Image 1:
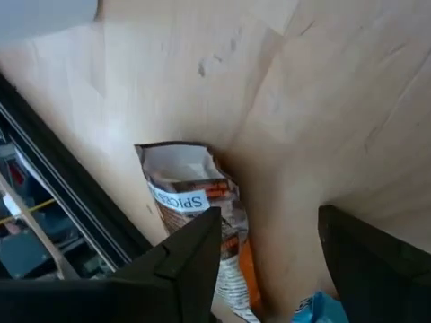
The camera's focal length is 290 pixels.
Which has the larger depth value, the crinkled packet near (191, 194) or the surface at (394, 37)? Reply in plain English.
I'd go with the crinkled packet near (191, 194).
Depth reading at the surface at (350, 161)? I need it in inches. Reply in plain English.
3.5 in from the camera.
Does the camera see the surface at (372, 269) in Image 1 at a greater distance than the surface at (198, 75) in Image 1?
no
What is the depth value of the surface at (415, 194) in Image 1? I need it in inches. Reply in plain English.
I'd say 3.1 in.
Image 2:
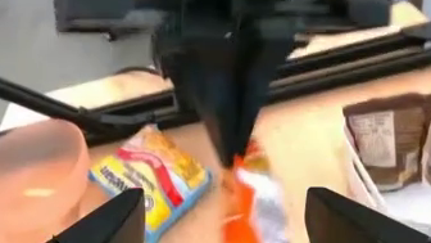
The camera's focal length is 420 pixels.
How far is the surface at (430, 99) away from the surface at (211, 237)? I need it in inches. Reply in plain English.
I get 10.1 in.
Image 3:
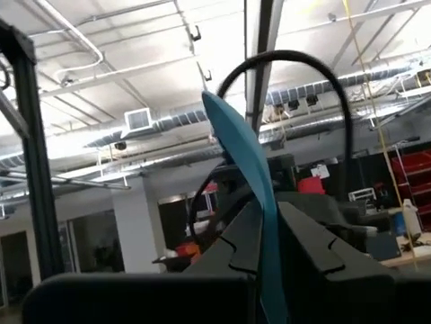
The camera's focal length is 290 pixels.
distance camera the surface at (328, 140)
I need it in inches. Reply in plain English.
It's roughly 191.3 in from the lens.
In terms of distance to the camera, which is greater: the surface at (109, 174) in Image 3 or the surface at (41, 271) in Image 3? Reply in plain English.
I think the surface at (109, 174) in Image 3.
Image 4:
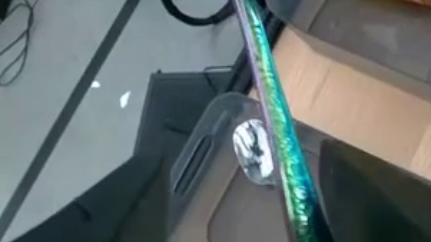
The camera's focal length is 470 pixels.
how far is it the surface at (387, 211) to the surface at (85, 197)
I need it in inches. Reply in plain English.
They're about 1.9 in apart.
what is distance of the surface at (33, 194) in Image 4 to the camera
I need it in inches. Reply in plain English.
The depth is 68.8 in.
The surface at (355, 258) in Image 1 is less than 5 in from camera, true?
yes
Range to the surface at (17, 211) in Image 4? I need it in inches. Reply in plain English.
Roughly 69.2 in.
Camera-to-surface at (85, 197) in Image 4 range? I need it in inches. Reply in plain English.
It's 3.0 in away.
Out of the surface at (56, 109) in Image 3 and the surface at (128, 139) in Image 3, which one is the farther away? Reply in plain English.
The surface at (128, 139) in Image 3, it's more distant.
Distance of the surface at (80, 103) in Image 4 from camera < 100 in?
yes
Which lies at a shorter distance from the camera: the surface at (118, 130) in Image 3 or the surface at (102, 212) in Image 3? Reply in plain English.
The surface at (118, 130) in Image 3 is closer.
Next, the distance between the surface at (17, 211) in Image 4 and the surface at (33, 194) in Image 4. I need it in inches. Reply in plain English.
Around 3.6 in, point to point.
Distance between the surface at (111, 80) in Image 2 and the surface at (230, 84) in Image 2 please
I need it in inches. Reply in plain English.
That's roughly 21.9 in.
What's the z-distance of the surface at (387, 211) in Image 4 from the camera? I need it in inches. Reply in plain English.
Estimated at 3.0 in.
